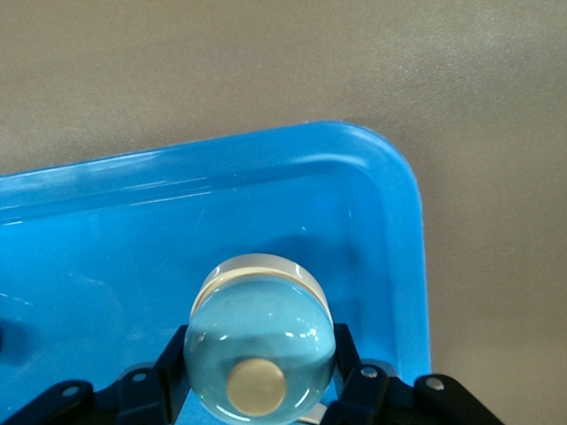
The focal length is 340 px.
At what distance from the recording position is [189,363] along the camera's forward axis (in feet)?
0.408

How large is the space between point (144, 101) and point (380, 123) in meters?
0.107

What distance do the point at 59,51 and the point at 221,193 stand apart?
95 mm

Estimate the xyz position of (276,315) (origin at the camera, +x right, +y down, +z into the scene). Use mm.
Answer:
(-3, 35, 118)

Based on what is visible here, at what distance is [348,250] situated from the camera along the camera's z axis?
0.542ft

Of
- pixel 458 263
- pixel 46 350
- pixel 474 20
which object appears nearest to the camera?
pixel 474 20

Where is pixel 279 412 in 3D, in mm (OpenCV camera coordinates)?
(-2, 70, 119)

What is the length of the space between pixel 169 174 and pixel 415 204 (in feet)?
0.310

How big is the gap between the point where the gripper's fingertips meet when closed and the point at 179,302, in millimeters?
49

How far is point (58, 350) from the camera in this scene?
0.192 m

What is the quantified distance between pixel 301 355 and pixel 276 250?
0.196ft

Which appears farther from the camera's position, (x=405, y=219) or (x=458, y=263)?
(x=458, y=263)

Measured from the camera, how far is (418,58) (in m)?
0.145

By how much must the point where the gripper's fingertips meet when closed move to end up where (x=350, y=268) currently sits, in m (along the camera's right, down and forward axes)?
(0.043, -0.033, 0.004)

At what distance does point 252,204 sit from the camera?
0.163 meters

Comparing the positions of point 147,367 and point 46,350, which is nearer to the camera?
point 147,367

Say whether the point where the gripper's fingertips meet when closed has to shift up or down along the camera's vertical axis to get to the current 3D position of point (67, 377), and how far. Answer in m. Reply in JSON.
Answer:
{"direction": "down", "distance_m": 0.035}

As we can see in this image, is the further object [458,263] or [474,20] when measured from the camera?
[458,263]

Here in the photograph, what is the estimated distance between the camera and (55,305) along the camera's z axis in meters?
0.184

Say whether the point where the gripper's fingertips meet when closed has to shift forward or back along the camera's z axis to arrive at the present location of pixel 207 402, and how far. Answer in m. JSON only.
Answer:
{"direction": "back", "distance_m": 0.042}

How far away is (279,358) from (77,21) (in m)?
0.162

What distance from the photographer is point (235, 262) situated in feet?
0.472

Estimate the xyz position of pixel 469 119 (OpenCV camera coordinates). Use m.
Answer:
(0.081, -0.042, 0.150)

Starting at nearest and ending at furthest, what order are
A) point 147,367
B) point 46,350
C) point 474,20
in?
point 147,367, point 474,20, point 46,350

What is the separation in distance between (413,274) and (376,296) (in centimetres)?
2.8

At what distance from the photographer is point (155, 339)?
18.7 cm

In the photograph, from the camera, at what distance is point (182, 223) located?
167 millimetres
